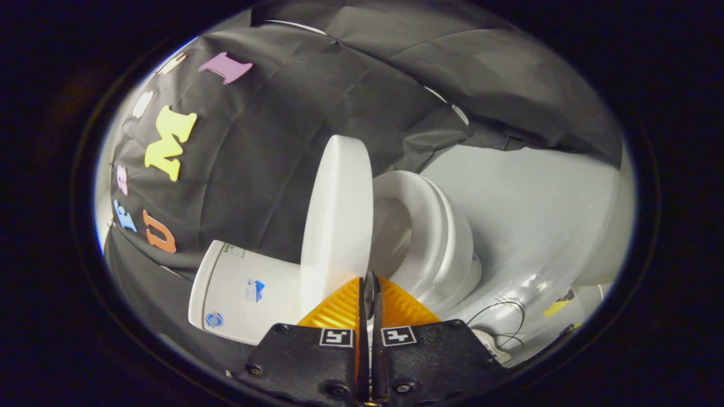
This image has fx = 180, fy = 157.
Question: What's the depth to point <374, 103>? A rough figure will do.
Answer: 763 millimetres

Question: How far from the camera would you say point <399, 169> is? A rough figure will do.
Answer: 1063 millimetres

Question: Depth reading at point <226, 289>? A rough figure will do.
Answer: 298 millimetres

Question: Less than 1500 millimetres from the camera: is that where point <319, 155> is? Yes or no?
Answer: yes

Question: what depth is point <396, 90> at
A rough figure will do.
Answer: 704 millimetres

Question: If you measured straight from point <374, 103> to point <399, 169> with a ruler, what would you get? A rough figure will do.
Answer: 473 millimetres

